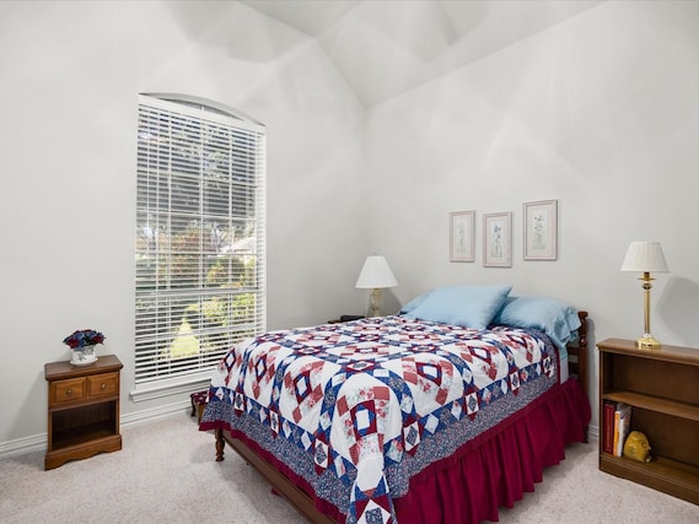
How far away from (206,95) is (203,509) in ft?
10.2

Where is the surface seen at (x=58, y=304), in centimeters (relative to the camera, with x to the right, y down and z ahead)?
(-202, 30, 283)

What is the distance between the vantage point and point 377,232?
4608 millimetres

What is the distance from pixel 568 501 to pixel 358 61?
415 centimetres

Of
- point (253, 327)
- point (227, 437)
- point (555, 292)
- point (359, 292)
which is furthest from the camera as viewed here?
point (359, 292)

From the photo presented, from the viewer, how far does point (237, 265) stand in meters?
3.78

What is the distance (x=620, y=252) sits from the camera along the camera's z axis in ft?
9.05

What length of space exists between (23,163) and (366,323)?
2.58 meters

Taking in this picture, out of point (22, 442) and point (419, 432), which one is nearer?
point (419, 432)

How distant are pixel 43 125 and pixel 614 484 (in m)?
4.23

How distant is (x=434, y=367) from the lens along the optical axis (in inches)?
74.9

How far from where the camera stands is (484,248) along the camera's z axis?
3550 millimetres

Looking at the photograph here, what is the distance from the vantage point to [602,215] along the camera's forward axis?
285 cm

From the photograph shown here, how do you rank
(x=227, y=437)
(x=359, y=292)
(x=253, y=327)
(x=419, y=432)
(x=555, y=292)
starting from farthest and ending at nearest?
1. (x=359, y=292)
2. (x=253, y=327)
3. (x=555, y=292)
4. (x=227, y=437)
5. (x=419, y=432)

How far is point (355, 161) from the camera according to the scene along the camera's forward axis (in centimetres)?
467

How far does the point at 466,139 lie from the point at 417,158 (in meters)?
0.59

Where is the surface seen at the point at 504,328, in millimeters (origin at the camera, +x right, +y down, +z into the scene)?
(1094, 468, 2831)

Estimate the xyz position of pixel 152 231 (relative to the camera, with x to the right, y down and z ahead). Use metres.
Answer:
(-1.58, -0.25, 3.28)

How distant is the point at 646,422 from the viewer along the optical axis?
8.12ft

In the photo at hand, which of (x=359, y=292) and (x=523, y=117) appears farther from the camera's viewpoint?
(x=359, y=292)

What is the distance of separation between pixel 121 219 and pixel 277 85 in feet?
6.40

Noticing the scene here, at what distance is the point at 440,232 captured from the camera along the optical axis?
3.93m
